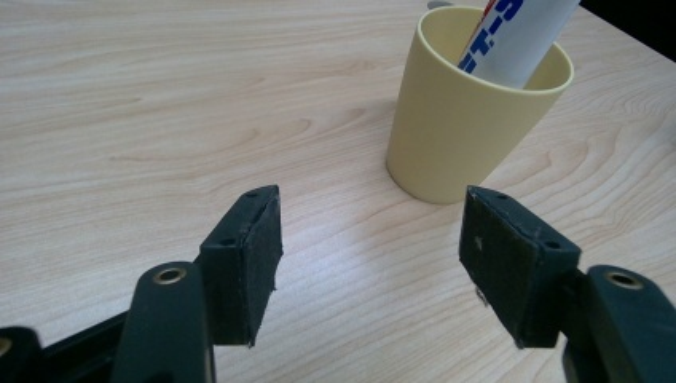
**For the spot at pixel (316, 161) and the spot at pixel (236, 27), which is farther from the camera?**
spot at pixel (236, 27)

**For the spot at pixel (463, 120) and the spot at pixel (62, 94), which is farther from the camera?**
spot at pixel (62, 94)

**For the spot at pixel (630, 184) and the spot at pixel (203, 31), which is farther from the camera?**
spot at pixel (203, 31)

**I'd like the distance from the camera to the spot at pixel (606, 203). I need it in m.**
0.270

